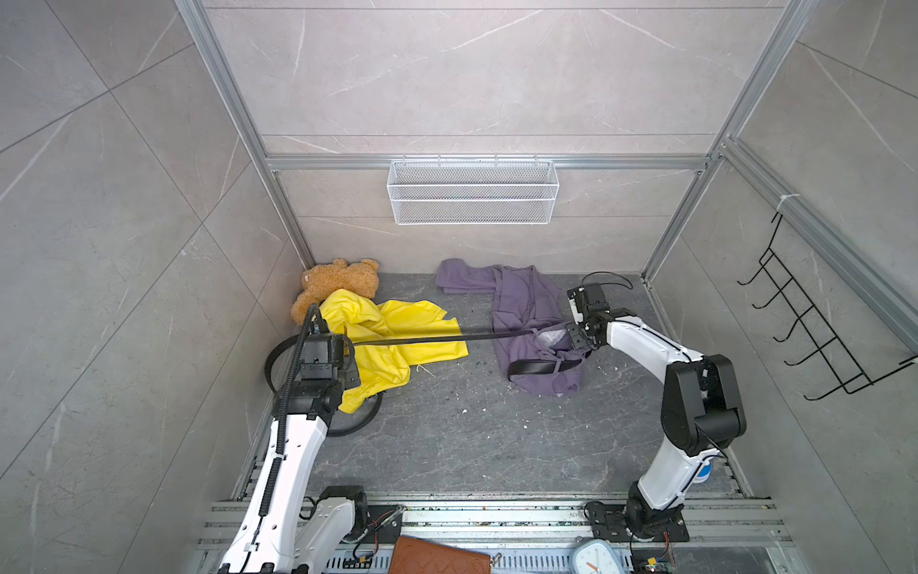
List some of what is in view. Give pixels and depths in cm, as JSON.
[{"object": "white wire mesh basket", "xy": [429, 199], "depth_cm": 95.1}]
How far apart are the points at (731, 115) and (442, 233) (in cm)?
81.0
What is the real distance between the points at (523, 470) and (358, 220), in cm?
85.6
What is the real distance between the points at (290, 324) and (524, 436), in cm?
79.5
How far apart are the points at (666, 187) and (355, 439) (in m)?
1.103
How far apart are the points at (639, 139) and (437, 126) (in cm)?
52.2
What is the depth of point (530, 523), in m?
0.764
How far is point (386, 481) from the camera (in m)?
0.811
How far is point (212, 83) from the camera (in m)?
0.769
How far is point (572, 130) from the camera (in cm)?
88.8
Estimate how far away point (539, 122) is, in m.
0.865
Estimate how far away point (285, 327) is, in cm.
109.0
